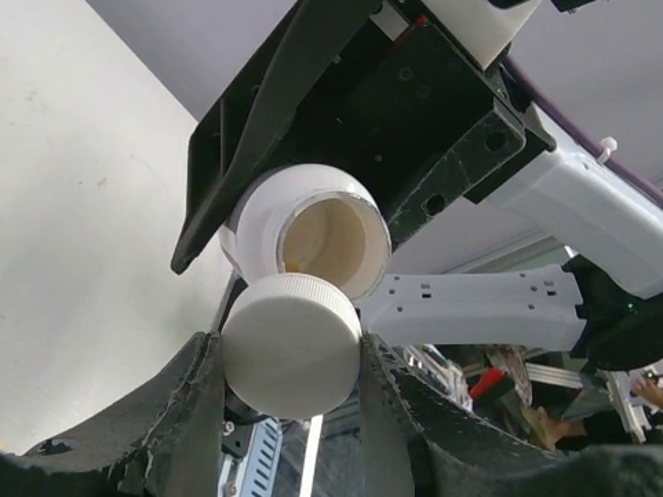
Q: Give the depth of the spot at pixel (x=88, y=332) relative to the camera.
A: Estimated at 41.2 cm.
Q: What's the range from the camera to the spot at pixel (x=181, y=285)?
A: The camera is 52.2 cm from the spot at pixel (x=181, y=285).
Q: Okay, the spot at pixel (x=429, y=427) versus the spot at pixel (x=99, y=303): which one's closer to the camera?
A: the spot at pixel (x=429, y=427)
Q: Any idea how far the spot at pixel (x=181, y=285) is from the spot at pixel (x=99, y=303)?
A: Somewhere around 10.0 cm.
Q: Estimate how far from the lens the spot at pixel (x=226, y=181) is.
A: I'd say 18.9 cm.
Q: How far off is the spot at pixel (x=554, y=183) from whoever took this picture?
A: The camera is 34.9 cm from the spot at pixel (x=554, y=183).
Q: From the camera, how far is the spot at pixel (x=631, y=26)?
A: About 61.1 cm.
